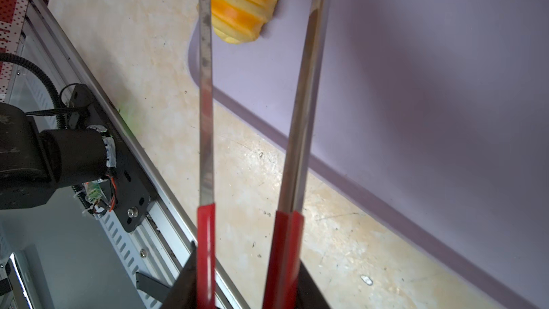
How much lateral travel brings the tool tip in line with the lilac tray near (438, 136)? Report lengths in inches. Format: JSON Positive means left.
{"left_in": -4.8}

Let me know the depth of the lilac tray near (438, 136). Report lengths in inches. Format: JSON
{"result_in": 5.5}

